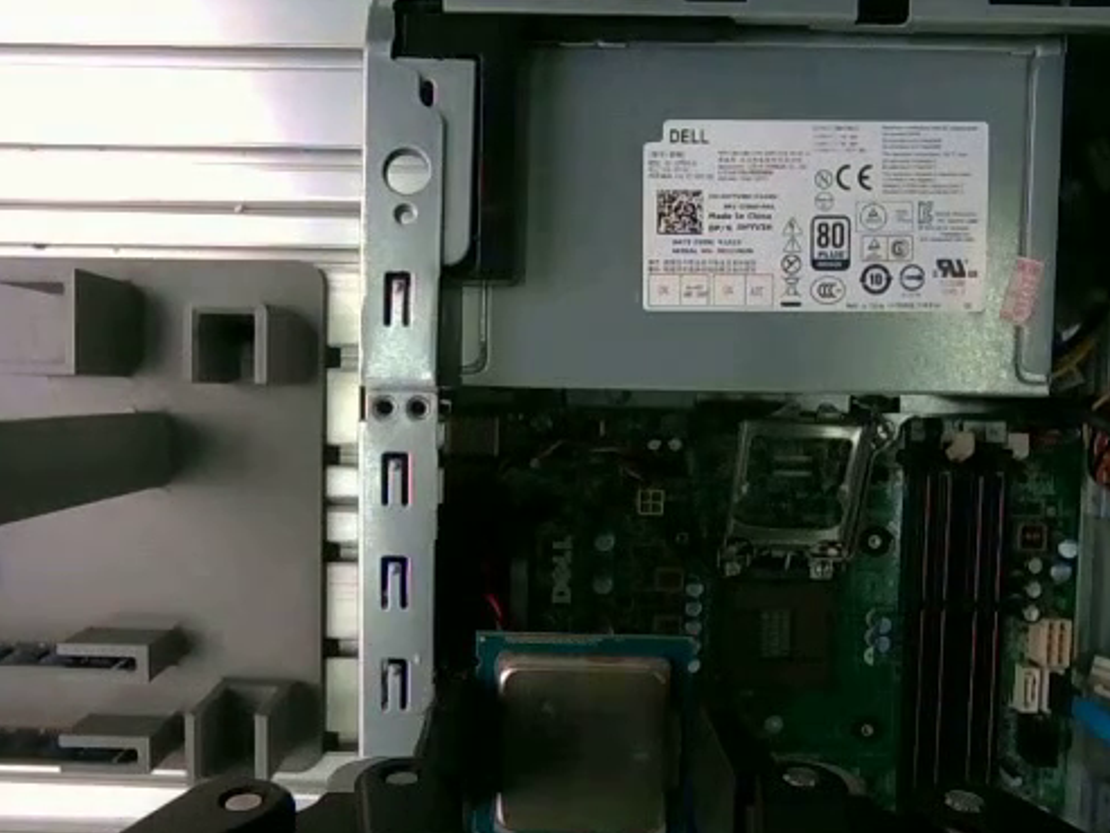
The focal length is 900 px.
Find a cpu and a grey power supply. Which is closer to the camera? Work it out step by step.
Cpu: pixel (580, 741), depth ≈ 15.3 cm
Grey power supply: pixel (779, 211), depth ≈ 20.1 cm
Comparison: 15.3 < 20.1
Closer to the camera: cpu
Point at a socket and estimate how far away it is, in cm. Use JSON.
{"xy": [802, 486], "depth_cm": 34.5}
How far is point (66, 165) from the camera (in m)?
0.359
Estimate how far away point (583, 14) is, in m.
0.190
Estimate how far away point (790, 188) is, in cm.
20.0
